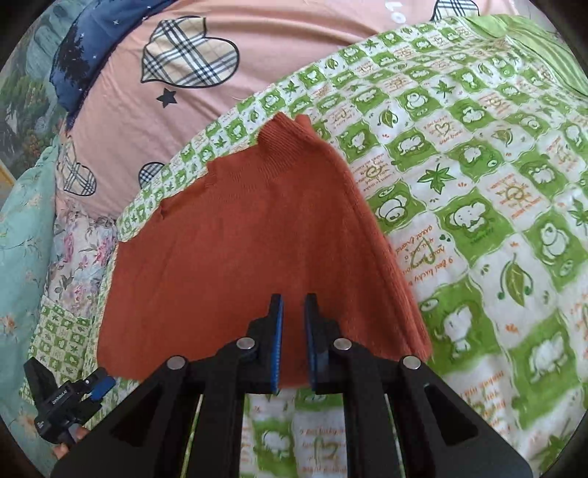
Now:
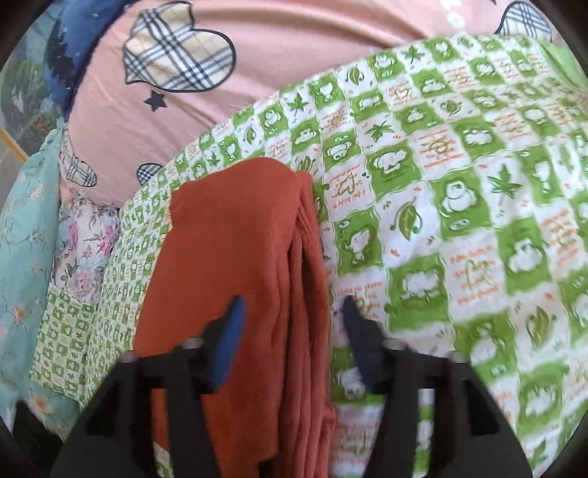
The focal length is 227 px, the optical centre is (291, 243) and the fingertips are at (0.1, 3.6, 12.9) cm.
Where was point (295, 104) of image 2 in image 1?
[289, 88]
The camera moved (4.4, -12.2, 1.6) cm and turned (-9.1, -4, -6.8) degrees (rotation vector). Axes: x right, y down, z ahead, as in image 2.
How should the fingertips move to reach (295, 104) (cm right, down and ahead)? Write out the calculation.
In image 1: (289, 88)
Lens distortion: too large to triangulate
Depth by eye ≈ 24.6 cm
Right of the camera ≈ 0.5 cm
Down from the camera ≈ -17.4 cm
From the fingertips = (right, down, depth) - fingertips = (0.5, -17.4, 24.6) - (0.1, 3.6, 12.9) = (0.4, -21.0, 11.7) cm
Between the fingers? no
